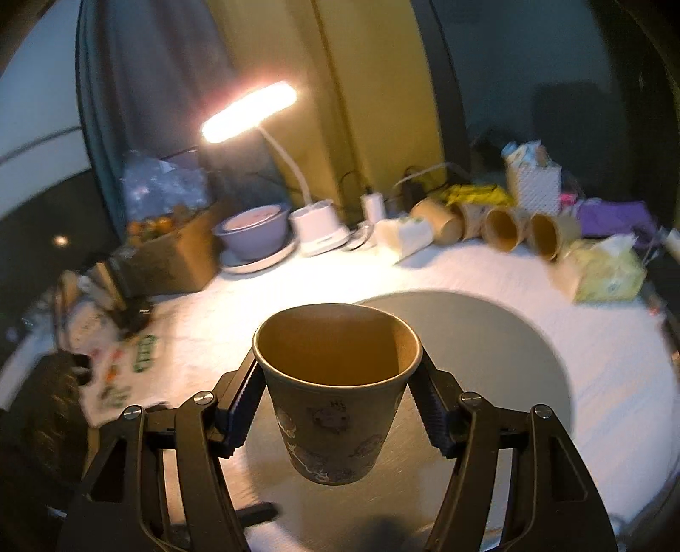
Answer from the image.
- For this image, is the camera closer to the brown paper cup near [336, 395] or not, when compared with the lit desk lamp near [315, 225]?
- Yep
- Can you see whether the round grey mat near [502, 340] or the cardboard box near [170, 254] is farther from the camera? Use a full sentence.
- Between the cardboard box near [170, 254] and the round grey mat near [502, 340], the one that lies farther from the camera is the cardboard box.
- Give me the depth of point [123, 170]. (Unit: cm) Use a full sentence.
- Point [123, 170] is at a depth of 45.8 cm.
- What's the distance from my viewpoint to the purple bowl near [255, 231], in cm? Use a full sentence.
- The range from the camera to the purple bowl near [255, 231] is 46.7 cm.
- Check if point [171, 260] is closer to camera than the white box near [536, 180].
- Nope
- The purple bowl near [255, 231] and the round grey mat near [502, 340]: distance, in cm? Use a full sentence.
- The distance separating the purple bowl near [255, 231] and the round grey mat near [502, 340] is roughly 42.9 cm.
